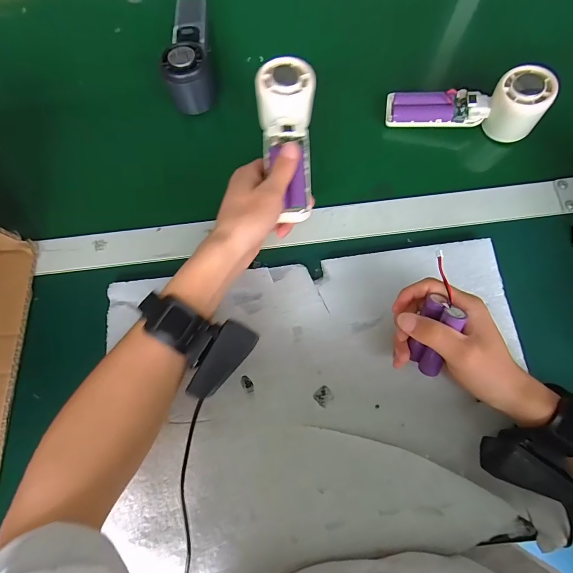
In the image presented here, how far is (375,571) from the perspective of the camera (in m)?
0.254

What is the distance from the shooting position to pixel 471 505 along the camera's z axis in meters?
0.282

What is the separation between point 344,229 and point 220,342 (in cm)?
18.3

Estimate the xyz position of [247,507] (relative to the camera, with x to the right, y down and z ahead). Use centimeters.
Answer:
(-3.4, 19.7, 29.8)

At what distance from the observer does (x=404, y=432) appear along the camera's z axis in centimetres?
31.1

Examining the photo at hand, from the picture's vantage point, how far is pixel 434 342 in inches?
10.23

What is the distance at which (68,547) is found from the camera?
200mm

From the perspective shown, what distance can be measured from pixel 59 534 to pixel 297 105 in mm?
390

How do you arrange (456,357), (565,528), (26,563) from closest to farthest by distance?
1. (26,563)
2. (456,357)
3. (565,528)

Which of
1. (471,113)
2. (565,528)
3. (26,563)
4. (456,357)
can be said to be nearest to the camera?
(26,563)

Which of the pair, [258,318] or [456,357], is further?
[258,318]

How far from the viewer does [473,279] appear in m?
0.341

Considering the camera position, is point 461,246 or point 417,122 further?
point 417,122

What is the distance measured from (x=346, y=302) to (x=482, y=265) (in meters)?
0.143

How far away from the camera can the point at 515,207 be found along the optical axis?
38.4 cm

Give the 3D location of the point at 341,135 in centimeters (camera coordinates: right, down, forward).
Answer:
(7.2, -20.1, 45.2)

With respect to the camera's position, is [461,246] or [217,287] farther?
[461,246]

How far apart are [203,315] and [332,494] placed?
18.9 cm

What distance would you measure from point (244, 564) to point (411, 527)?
0.144 metres

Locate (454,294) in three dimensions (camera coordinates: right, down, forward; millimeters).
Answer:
(140, 7, 282)

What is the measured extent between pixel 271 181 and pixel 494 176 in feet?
1.015

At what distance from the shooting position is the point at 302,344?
0.337 meters

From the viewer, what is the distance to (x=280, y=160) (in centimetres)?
31.1
